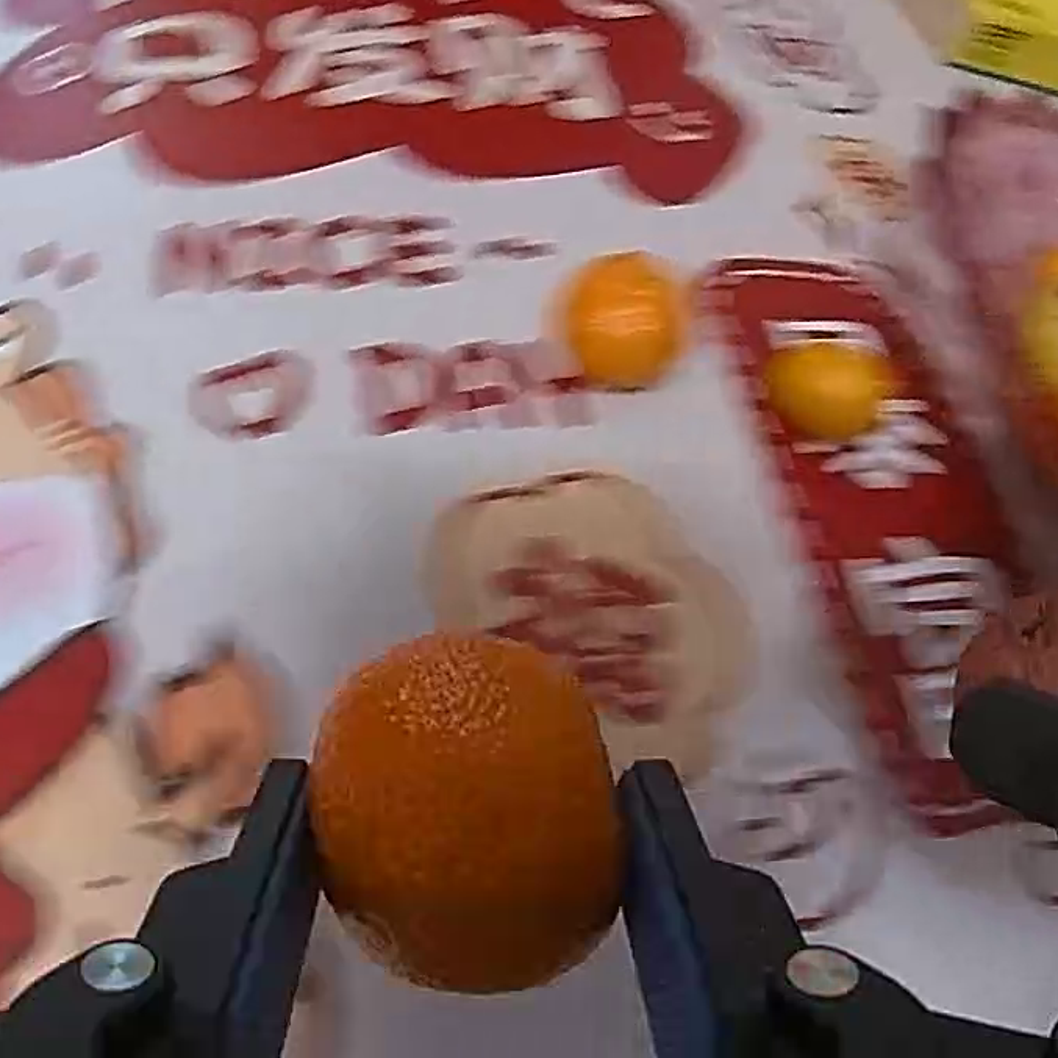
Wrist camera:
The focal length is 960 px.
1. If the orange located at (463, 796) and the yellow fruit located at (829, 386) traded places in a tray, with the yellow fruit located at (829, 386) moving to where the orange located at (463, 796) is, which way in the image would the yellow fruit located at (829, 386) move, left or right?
Left
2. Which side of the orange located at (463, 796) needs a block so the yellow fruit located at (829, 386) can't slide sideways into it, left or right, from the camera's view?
Right
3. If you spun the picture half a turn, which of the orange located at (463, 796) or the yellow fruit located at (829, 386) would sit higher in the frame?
The orange
